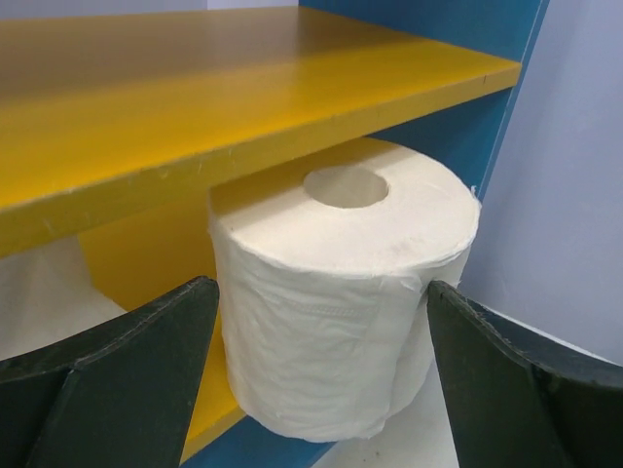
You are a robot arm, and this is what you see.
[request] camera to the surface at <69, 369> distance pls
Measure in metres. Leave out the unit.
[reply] 0.073
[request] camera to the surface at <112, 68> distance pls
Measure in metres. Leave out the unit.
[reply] 0.173
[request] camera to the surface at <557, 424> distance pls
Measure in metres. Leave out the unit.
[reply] 0.059
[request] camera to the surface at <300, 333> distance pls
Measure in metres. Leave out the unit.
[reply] 0.142
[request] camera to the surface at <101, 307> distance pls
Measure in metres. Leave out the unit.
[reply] 0.149
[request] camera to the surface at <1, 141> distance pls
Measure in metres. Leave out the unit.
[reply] 0.115
